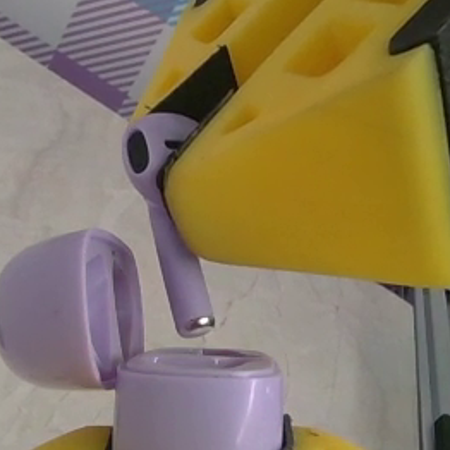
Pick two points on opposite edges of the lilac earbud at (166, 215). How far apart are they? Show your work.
True span ≈ 3.2 cm
Edge pixels: (157, 113), (177, 332)
Apparent span = √((177 - 157)² + (332 - 113)²) = 220 px
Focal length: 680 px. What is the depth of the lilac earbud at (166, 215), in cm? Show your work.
Distance = focal length × true span / apparent span = 680 × 3.2 / 220 = 9.9 cm
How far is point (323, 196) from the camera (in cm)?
8.5
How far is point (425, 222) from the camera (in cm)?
8.3
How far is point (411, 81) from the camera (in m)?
0.074
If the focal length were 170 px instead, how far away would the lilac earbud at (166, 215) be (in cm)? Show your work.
Distance = focal length × true span / apparent span = 170 × 3.2 / 220 = 2.5 cm
